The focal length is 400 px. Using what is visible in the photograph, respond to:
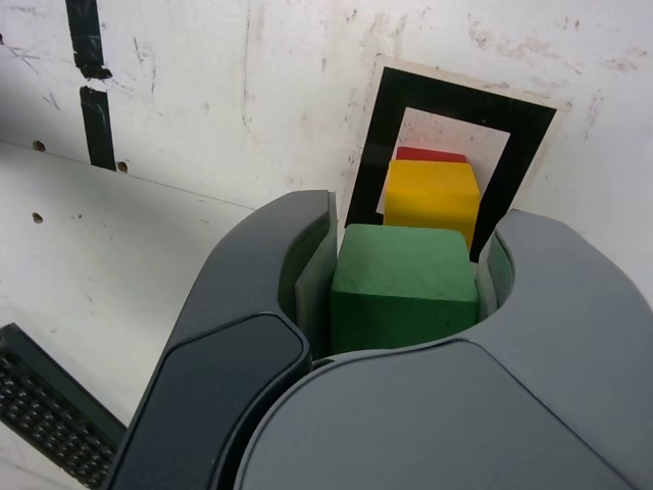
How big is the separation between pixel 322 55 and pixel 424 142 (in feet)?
0.252

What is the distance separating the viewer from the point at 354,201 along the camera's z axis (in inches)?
10.45

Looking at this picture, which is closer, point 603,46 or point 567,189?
point 603,46

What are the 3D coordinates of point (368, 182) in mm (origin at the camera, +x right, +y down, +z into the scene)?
(29, -41, 256)

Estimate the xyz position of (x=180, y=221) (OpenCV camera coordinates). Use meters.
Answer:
(-0.108, -0.019, 0.299)

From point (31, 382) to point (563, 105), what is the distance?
516mm

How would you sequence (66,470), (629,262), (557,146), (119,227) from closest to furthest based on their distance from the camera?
(557,146) → (629,262) → (119,227) → (66,470)

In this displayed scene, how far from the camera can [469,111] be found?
223 mm

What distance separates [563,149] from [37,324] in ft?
1.552

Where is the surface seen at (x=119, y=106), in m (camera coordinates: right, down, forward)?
(-0.134, -0.092, 0.260)

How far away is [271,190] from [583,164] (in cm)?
19.0

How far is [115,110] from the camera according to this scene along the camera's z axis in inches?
10.32

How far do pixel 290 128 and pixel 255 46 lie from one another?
1.94 inches

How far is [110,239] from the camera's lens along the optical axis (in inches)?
12.64

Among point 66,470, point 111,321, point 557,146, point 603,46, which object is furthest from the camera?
point 66,470

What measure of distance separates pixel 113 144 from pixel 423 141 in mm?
210

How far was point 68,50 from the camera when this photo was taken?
246 mm

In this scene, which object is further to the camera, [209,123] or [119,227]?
[119,227]

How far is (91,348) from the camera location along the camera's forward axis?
1.311 feet

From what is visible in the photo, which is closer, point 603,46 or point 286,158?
point 603,46

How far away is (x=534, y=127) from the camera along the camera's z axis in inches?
8.70

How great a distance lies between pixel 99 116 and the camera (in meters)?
0.267

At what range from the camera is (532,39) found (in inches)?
7.86
